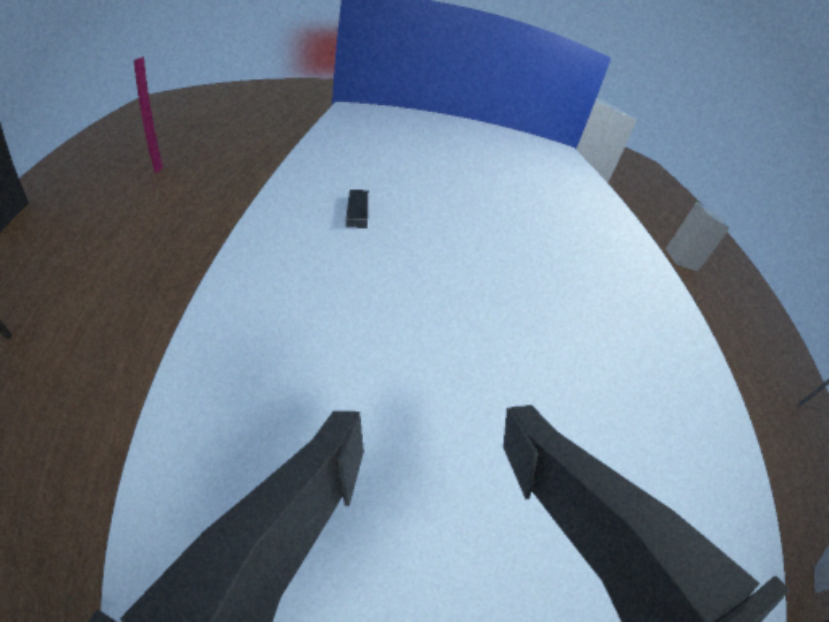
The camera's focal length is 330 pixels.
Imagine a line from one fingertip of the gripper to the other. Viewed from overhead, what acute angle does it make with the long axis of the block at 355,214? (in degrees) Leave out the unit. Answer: 85
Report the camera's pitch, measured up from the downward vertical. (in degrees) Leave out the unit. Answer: 42
